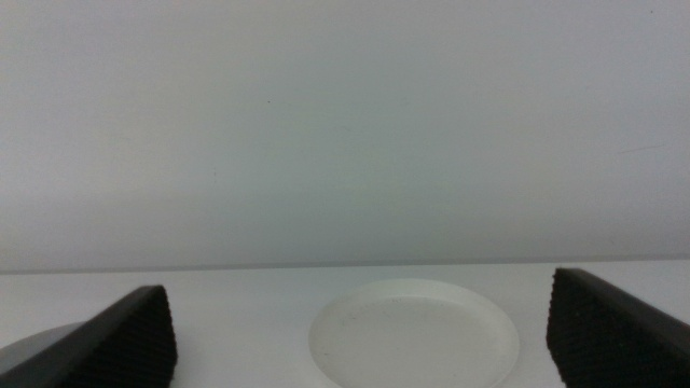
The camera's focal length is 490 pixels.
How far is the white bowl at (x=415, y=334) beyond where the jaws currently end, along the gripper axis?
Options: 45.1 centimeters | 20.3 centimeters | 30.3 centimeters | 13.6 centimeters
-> 30.3 centimeters
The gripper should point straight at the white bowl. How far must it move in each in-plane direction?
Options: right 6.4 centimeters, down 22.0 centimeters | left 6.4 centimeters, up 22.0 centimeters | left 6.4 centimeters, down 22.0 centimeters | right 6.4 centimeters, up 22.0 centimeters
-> right 6.4 centimeters, down 22.0 centimeters
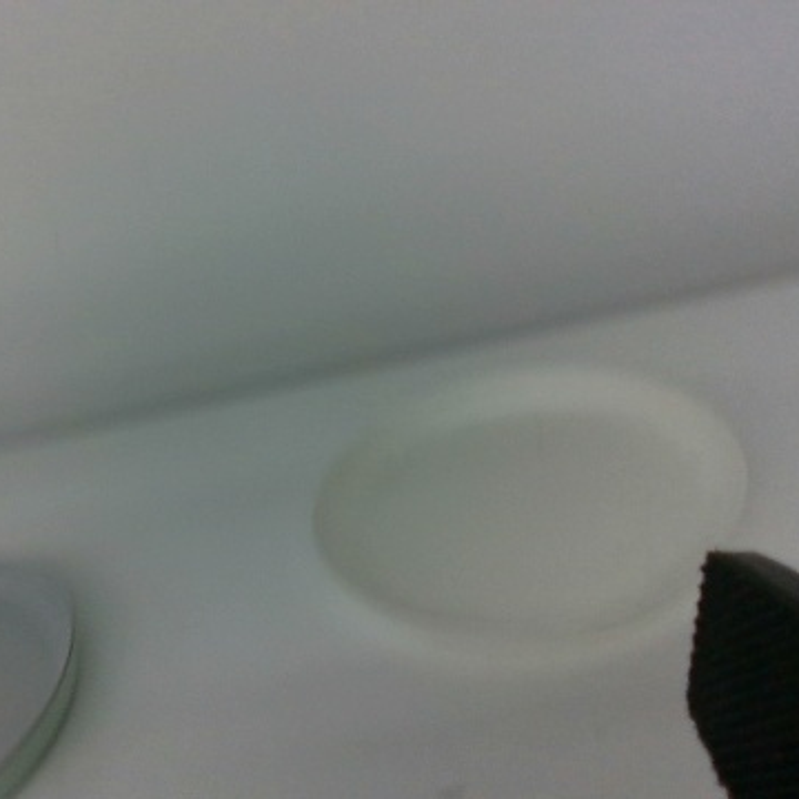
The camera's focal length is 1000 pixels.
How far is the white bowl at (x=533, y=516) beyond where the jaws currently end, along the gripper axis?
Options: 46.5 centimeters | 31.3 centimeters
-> 31.3 centimeters
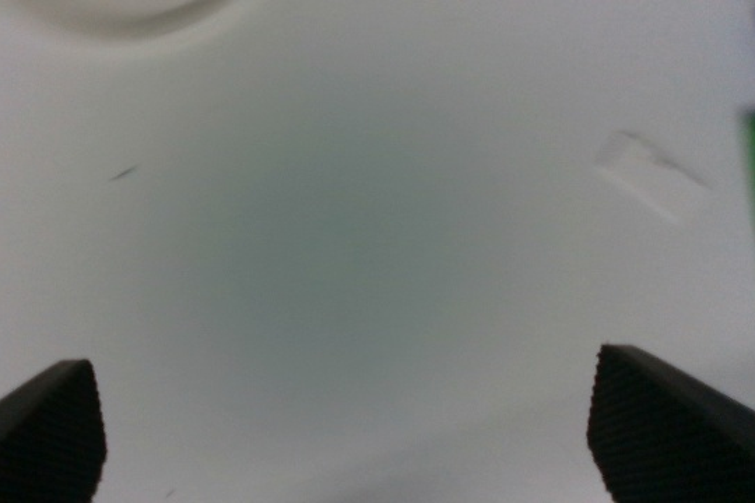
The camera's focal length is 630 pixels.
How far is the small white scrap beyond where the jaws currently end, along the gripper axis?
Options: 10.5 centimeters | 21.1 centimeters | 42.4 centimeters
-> 21.1 centimeters
